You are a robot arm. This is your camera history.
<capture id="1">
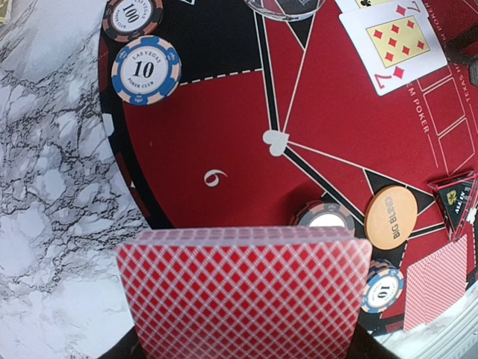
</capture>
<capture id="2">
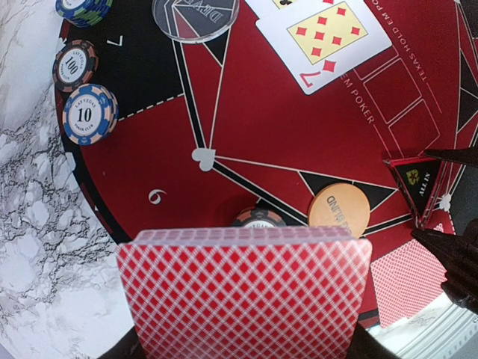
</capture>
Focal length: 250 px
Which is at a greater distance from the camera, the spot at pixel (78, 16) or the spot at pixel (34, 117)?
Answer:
the spot at pixel (34, 117)
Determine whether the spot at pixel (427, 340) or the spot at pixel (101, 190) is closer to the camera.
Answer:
the spot at pixel (101, 190)
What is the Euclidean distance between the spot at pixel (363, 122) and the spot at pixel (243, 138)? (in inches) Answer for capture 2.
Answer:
3.4 inches
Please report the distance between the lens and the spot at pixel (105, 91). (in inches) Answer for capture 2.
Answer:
5.6 inches
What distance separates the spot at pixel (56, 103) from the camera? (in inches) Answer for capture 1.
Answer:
5.4 inches
